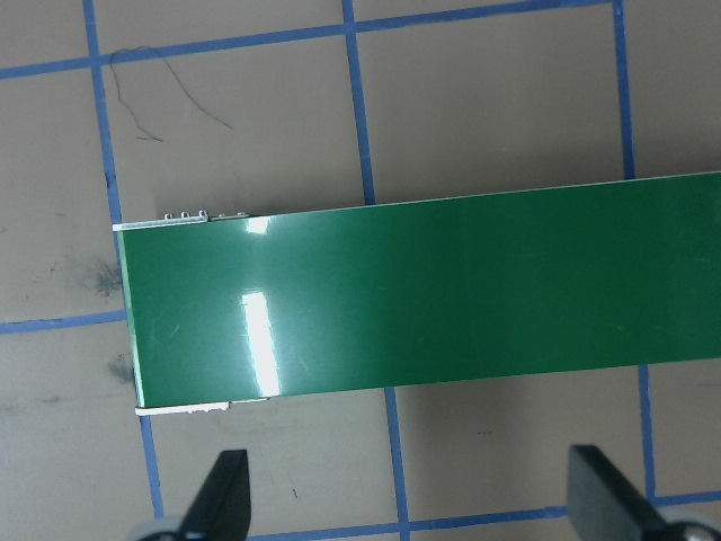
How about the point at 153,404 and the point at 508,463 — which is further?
the point at 508,463

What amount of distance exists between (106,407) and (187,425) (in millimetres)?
82

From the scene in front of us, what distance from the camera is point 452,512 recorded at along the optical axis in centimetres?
51.1

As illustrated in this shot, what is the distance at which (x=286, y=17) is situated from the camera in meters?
0.482

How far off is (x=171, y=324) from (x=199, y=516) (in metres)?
0.349

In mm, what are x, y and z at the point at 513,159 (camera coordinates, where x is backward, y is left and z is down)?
(-487, -137, -101)

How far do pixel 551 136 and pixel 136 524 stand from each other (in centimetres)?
55.4

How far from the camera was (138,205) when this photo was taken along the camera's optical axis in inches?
19.58

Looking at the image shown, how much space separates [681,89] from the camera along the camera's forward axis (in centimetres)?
47.9

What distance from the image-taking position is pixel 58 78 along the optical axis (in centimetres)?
49.0

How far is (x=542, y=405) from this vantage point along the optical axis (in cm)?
50.2

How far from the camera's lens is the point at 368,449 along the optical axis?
50.9 centimetres

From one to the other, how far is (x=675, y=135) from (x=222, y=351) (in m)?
0.453

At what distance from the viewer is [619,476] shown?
0.412 ft

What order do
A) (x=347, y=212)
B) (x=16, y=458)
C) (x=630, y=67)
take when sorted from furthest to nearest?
(x=16, y=458), (x=630, y=67), (x=347, y=212)

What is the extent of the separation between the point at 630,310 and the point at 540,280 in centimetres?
7.9

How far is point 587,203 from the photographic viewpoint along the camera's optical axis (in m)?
0.423

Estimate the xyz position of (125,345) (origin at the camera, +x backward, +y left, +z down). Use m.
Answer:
(-0.507, 0.235, 0.076)

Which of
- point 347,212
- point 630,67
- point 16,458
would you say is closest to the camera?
point 347,212

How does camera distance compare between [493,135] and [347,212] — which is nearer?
[347,212]

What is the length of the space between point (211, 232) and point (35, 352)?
239 mm

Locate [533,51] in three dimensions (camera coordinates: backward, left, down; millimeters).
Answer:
(-479, -153, -199)

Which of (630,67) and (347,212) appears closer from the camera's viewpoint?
(347,212)
